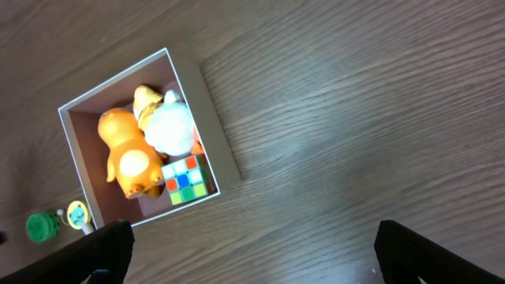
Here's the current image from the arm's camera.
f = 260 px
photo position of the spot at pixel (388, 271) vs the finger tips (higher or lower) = Lower.
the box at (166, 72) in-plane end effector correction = 12.6 centimeters to the left / 0.7 centimeters up.
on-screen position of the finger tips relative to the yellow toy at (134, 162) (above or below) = Below.
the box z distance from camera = 37.5 centimeters.
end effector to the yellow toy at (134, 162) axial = 24.5 centimeters.
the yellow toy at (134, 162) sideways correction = 16.6 centimeters to the left.
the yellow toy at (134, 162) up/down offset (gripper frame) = 10.7 centimeters down.
